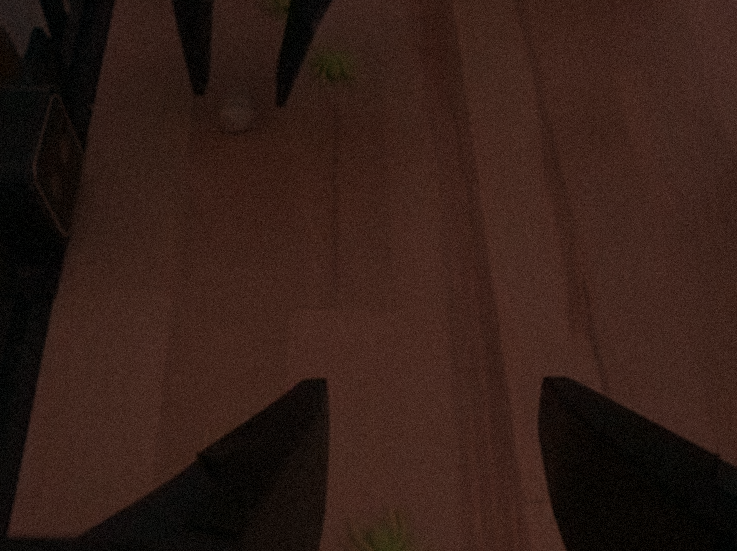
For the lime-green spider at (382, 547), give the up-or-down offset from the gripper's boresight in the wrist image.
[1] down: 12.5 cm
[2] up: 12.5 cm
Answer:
1
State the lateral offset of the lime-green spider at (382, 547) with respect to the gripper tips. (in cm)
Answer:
Left: 0.3 cm.
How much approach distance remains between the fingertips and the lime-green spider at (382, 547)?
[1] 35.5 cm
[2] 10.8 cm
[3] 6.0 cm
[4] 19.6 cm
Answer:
2
